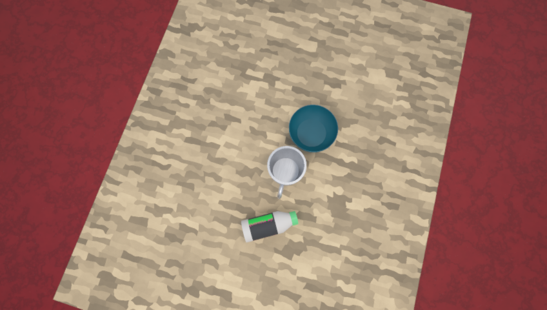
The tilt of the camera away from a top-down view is 13°.
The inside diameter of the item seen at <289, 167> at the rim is 7.4 centimetres.
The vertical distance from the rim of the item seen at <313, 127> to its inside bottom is 3.8 centimetres.
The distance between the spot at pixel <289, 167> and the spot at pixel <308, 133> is 9.5 centimetres.
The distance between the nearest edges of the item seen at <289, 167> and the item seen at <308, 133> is 1.5 centimetres.
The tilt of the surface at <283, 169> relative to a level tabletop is 0°.
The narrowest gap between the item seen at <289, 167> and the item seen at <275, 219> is 2.7 centimetres.
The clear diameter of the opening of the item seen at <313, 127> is 11.0 centimetres.
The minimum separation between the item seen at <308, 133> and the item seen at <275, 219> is 13.4 centimetres.
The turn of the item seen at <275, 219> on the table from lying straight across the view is 15°.
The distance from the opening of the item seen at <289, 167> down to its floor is 6.8 centimetres.
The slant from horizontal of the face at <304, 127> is 0°.
